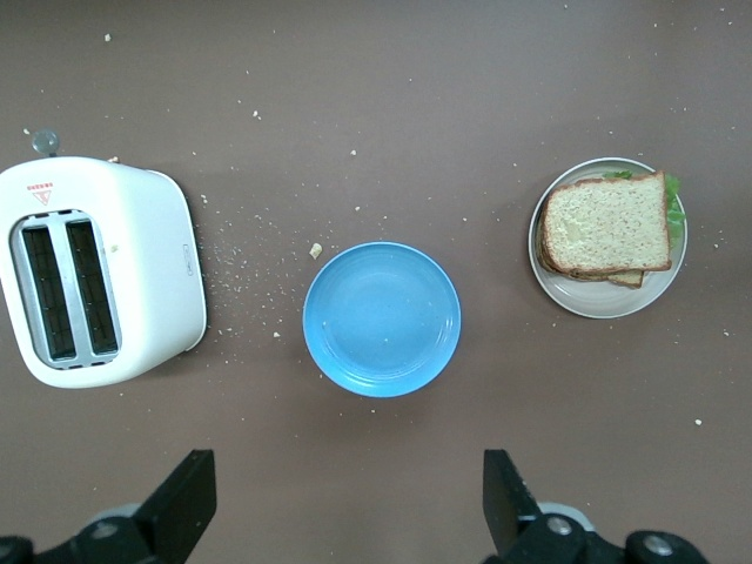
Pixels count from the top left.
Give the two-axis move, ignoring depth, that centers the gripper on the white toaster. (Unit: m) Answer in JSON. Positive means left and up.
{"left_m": 0.267, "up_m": 0.037}
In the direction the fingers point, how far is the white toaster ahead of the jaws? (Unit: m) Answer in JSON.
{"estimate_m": 0.290}
